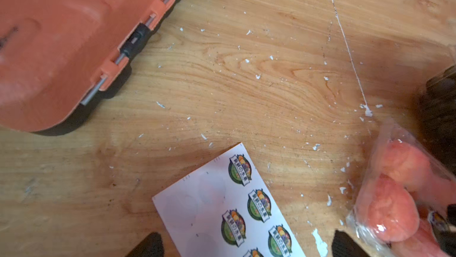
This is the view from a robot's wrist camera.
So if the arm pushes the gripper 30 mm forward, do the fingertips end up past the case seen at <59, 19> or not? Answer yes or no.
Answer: no
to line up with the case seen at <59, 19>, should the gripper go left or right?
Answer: left
